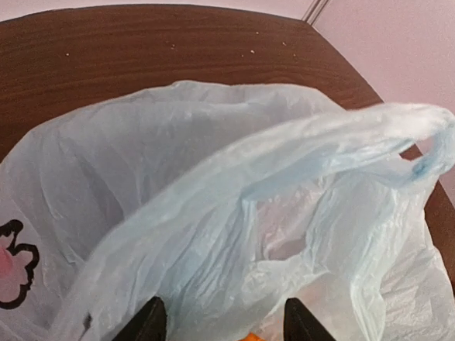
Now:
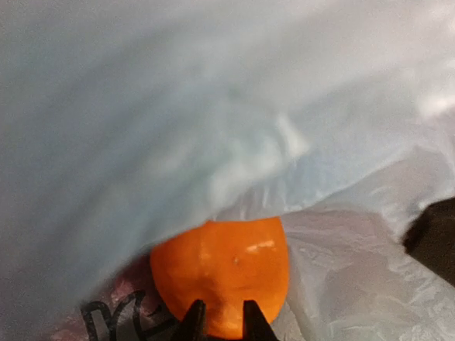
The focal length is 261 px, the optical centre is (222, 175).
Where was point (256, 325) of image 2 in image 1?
on the gripper
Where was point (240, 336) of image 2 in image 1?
on the gripper
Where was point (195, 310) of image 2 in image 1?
on the gripper
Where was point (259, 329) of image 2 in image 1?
on the gripper
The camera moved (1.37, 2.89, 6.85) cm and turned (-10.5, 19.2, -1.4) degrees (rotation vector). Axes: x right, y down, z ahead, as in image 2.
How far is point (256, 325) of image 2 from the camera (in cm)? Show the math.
Same point in image 1: it moves with the camera, so can't triangulate
Estimated depth ≈ 7.3 cm
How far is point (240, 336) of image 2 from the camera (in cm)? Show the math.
Same point in image 1: it moves with the camera, so can't triangulate
Estimated depth ≈ 9.7 cm
